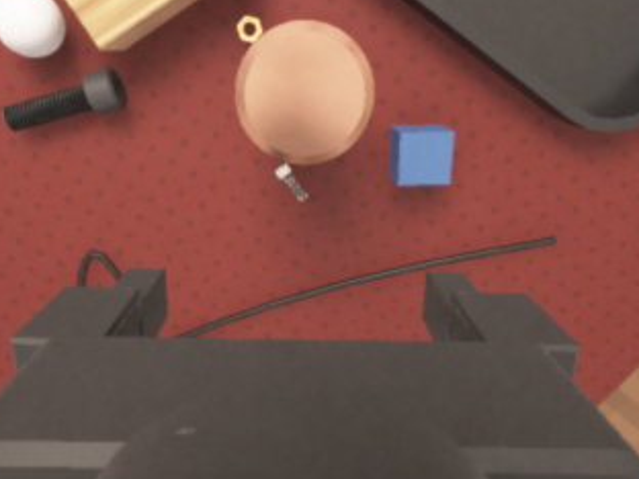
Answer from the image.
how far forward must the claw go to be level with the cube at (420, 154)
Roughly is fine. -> 151 mm
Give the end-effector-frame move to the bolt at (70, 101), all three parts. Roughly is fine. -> Left by 134 mm, up by 51 mm and forward by 161 mm
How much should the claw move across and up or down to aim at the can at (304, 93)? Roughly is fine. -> Right by 3 mm and up by 60 mm
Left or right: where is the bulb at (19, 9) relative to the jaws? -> Left
